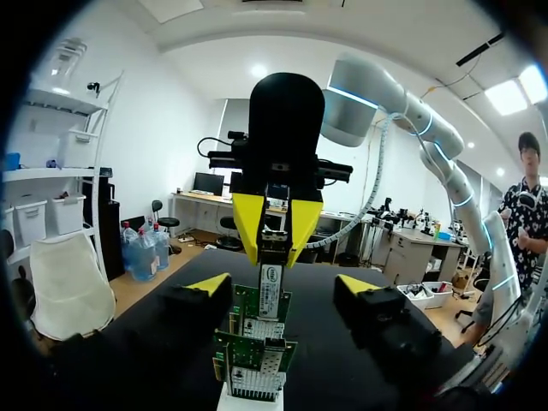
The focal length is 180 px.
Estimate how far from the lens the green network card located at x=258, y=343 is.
The depth of the green network card located at x=258, y=343 is 110 millimetres.

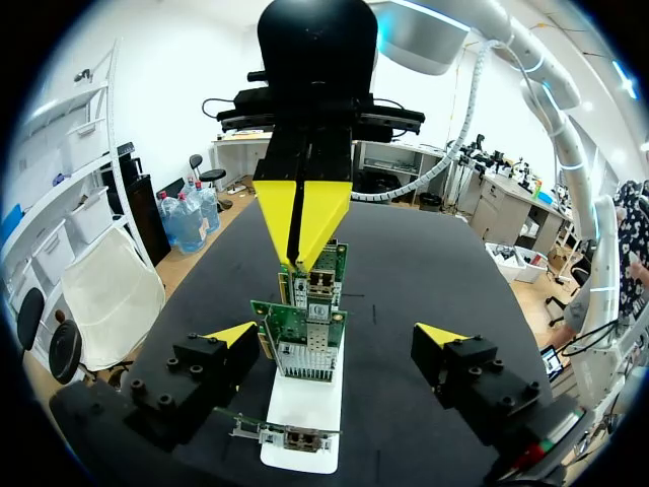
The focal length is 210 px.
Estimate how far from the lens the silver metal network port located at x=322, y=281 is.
The depth of the silver metal network port located at x=322, y=281 is 128 millimetres.

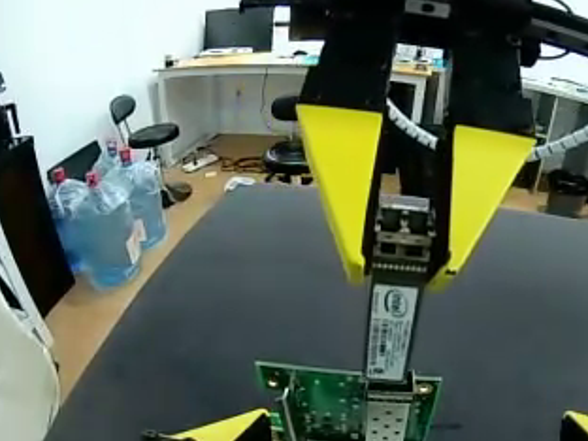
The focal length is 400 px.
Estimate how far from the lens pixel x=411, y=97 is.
The depth of pixel x=411, y=97 is 2132 millimetres.

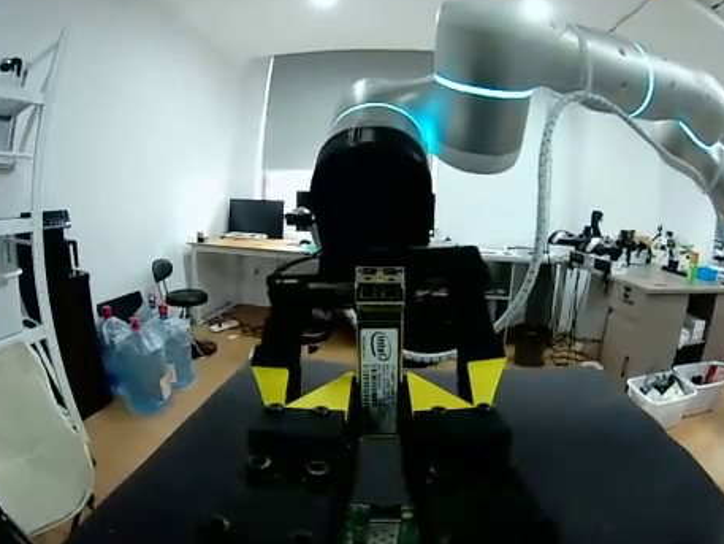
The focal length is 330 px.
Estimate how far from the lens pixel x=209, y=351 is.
The depth of pixel x=209, y=351 is 2210 millimetres.

